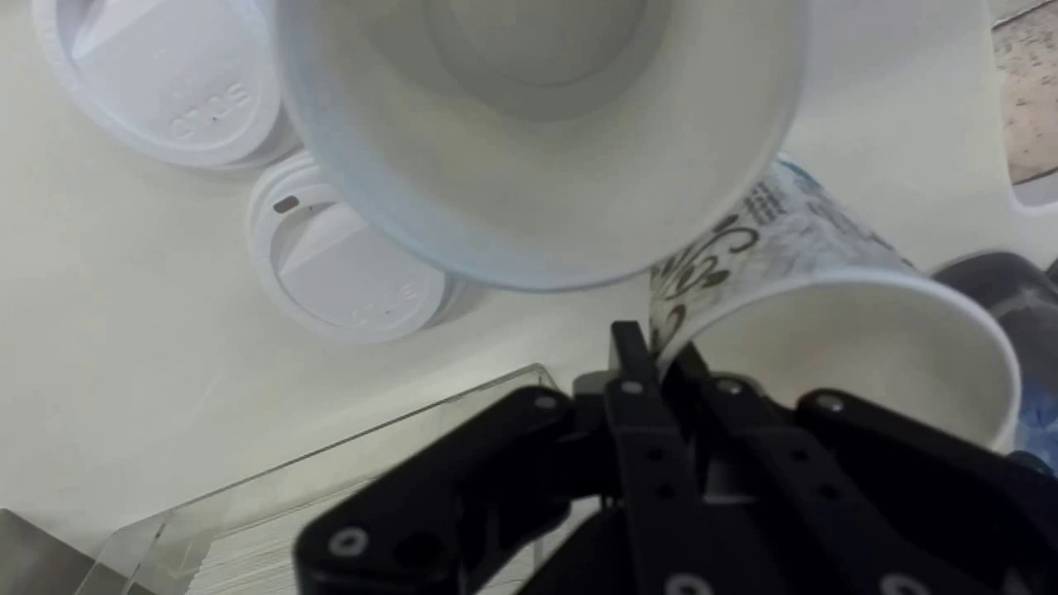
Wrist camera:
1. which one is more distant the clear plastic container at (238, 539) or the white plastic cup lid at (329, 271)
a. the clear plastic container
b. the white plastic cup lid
a. the clear plastic container
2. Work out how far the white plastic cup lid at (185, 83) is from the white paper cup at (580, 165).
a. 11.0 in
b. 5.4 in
b. 5.4 in
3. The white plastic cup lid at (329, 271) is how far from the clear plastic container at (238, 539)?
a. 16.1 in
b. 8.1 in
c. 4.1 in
b. 8.1 in
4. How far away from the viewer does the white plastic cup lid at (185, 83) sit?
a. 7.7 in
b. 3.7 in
a. 7.7 in
